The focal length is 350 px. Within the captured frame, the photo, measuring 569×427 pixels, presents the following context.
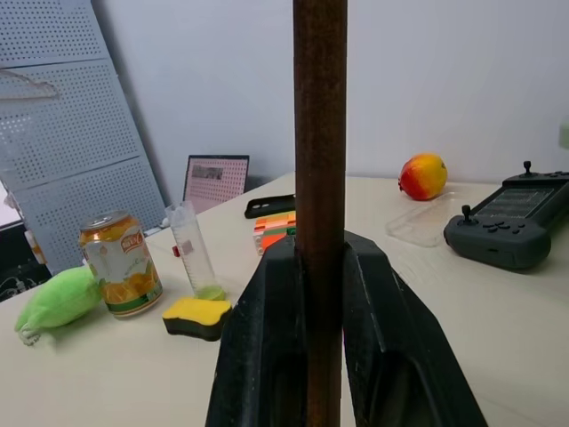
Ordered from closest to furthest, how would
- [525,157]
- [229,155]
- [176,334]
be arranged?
[176,334], [525,157], [229,155]

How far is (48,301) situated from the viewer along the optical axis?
384mm

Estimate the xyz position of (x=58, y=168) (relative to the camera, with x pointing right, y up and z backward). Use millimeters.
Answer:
(-822, 155, -1248)

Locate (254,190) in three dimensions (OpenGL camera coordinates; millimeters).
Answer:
(-65, 47, -800)

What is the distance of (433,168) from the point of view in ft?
1.690

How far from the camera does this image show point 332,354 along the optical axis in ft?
0.292

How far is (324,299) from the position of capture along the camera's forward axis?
85mm

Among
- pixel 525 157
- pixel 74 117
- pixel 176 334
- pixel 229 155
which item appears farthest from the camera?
pixel 74 117

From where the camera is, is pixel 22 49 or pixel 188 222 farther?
pixel 22 49

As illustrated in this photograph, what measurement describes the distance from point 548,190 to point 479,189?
4.94 inches

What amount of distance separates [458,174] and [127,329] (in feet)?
1.798

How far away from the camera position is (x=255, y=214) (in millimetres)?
639

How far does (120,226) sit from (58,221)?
109.5 cm

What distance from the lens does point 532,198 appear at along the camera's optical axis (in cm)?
39.7

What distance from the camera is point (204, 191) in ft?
3.564

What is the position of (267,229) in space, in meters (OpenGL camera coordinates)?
(-0.022, -0.025, -0.492)

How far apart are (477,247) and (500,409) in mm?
175

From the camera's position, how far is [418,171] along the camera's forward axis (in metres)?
0.519

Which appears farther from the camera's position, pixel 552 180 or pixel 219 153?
pixel 219 153

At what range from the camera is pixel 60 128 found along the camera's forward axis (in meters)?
1.238

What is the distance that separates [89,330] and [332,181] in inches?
16.72

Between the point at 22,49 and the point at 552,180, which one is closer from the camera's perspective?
the point at 552,180

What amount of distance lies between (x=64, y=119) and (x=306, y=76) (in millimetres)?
1447
